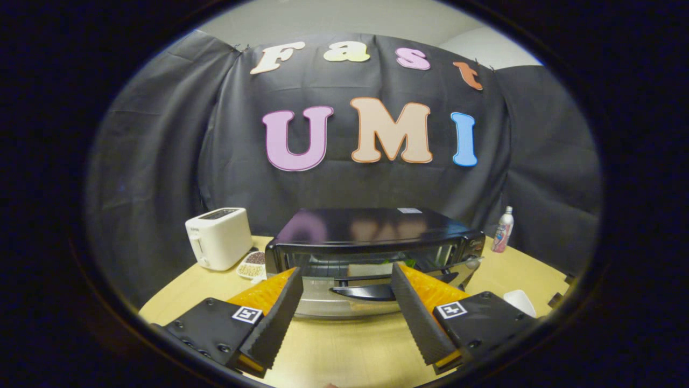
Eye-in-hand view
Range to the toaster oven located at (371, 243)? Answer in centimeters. Approximately 19.9 cm.
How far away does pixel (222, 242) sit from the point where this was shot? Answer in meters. Approximately 0.356 m.
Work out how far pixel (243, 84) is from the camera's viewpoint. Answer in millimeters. Approximately 568 mm.
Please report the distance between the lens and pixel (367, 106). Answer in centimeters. Approximately 63.6 cm.
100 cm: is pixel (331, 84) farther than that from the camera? No.
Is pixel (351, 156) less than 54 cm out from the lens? No.
